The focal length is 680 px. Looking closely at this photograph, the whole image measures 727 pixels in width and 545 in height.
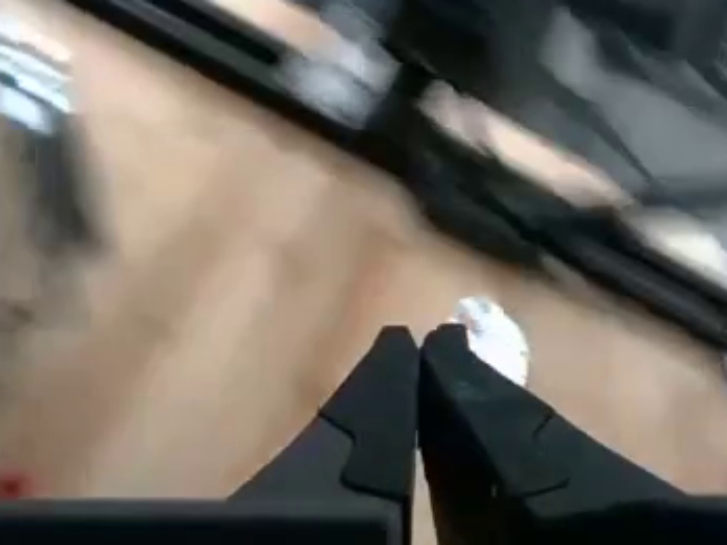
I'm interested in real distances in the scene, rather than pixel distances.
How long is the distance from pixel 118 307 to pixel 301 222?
146mm

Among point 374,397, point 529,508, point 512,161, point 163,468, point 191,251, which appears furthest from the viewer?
point 512,161

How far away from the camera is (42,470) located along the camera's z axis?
0.954 ft

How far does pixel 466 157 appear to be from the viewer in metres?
0.552

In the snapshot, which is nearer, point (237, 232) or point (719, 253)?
point (237, 232)

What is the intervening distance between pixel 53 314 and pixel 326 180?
22.5 centimetres

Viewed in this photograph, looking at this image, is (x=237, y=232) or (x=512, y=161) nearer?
(x=237, y=232)

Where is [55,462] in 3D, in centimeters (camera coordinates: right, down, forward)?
(-13.4, 8.2, 29.5)

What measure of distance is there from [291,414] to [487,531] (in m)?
0.298

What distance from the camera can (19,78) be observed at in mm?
438

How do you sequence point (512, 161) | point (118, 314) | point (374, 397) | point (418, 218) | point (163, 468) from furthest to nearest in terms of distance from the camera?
point (512, 161) > point (418, 218) > point (118, 314) > point (163, 468) > point (374, 397)

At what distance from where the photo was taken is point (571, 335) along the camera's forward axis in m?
0.497

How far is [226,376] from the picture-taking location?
14.10 inches

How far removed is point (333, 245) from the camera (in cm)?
45.8

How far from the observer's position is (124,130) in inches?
17.71

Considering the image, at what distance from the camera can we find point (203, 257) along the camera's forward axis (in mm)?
405

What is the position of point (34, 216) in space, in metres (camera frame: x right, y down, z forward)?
(-0.184, -0.032, 0.374)

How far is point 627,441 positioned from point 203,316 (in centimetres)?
28.5

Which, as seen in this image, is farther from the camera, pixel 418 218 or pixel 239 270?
pixel 418 218

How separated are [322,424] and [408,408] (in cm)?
1.0

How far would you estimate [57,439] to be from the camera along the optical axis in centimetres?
30.2

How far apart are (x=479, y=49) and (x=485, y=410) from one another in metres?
0.408

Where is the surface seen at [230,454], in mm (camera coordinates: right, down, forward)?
(-64, 88, 331)
